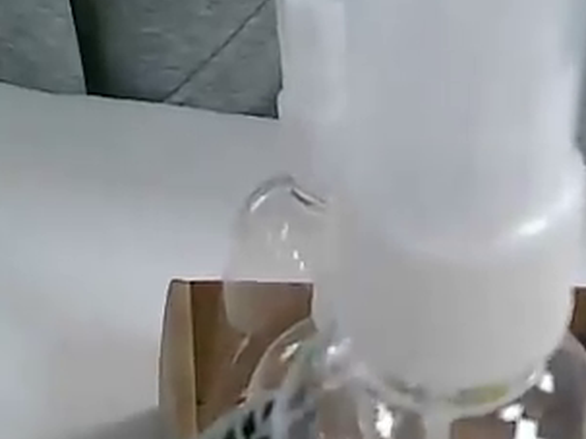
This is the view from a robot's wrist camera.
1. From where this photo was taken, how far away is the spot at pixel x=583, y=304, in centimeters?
29.6
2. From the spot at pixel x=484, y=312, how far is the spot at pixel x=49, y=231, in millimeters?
313
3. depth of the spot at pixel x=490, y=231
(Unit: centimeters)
7.9
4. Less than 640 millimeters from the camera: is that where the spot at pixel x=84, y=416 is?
yes
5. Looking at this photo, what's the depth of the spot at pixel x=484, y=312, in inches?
3.3
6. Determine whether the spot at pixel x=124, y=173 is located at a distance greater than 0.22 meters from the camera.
yes
